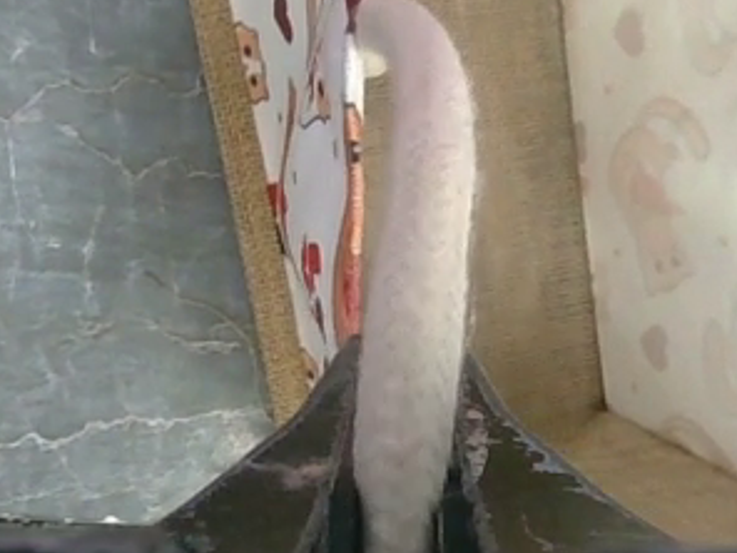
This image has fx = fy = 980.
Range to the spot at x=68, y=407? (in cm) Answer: I'd say 31.1 centimetres.
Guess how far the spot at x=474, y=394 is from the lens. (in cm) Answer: 11.6 centimetres or so.
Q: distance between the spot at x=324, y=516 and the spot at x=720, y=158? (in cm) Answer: ~22.7 centimetres
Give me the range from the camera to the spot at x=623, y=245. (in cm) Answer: Its depth is about 33.4 centimetres.
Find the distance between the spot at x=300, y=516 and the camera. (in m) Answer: The depth is 0.082 metres.
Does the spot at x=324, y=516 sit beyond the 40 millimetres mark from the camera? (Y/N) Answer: Y.
